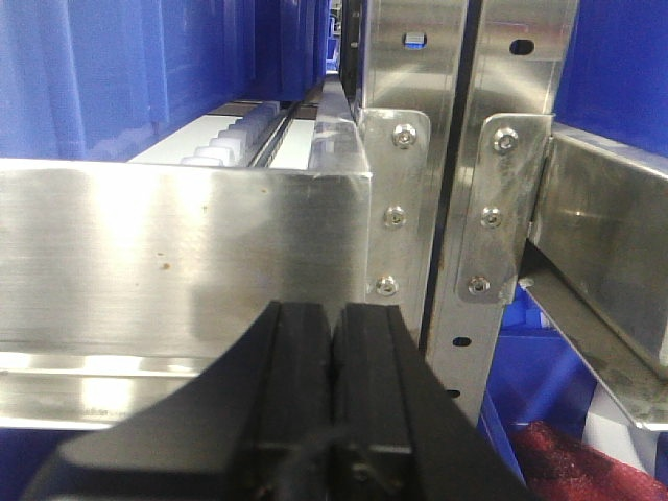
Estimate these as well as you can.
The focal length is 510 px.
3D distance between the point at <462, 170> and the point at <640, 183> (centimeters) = 8.0
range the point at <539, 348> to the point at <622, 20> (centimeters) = 64.0
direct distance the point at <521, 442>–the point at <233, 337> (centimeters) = 82.2
